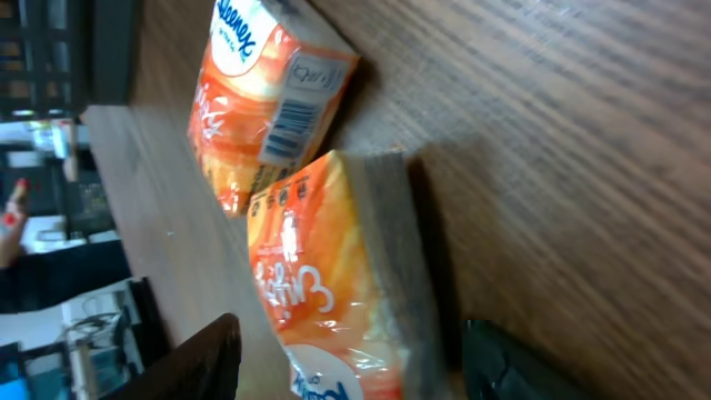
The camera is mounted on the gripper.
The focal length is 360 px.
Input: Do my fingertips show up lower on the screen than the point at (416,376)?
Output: no
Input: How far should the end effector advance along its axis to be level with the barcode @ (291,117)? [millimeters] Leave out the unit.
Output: 42
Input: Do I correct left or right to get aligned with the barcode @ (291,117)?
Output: left
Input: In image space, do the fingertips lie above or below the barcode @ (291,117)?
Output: below
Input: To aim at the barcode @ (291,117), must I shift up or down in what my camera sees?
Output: up
